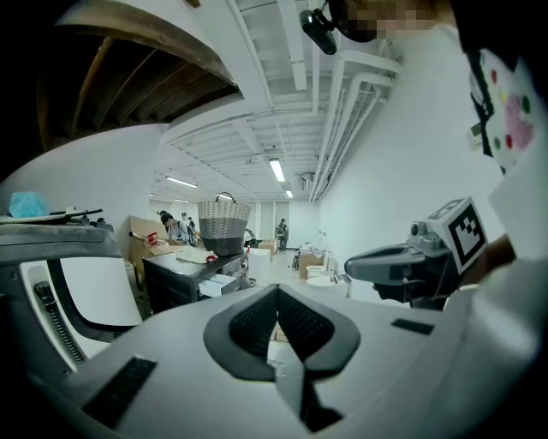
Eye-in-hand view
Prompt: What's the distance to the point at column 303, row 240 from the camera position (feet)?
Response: Approximately 16.1 feet

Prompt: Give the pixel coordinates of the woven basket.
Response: column 223, row 225

